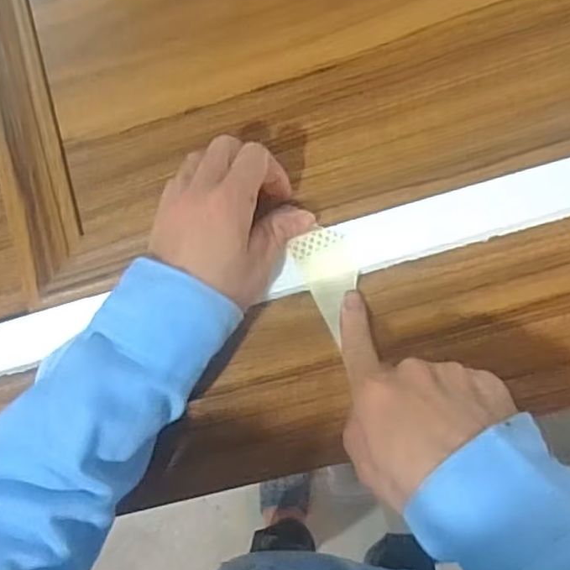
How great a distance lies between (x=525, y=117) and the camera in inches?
17.62

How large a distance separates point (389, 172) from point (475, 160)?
5.4 centimetres

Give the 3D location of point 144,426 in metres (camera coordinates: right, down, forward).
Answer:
(-0.084, 0.085, 0.355)

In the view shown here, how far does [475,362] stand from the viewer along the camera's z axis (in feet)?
1.398

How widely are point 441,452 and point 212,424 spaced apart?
161 millimetres

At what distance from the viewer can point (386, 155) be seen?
0.447 m

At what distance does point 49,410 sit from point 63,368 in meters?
0.026

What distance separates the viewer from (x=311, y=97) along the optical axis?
459 mm

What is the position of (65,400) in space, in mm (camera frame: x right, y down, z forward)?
(-122, 65, 327)

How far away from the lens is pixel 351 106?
0.457 metres

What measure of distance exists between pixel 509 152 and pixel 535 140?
17mm

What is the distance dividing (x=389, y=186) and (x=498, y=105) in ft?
0.296

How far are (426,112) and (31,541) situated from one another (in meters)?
0.372

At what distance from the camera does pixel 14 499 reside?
1.064ft

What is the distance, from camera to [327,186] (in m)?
0.439

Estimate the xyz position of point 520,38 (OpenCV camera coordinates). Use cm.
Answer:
(15.2, -16.0, 46.2)

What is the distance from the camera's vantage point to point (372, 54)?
46.4cm

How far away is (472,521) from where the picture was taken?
0.298m
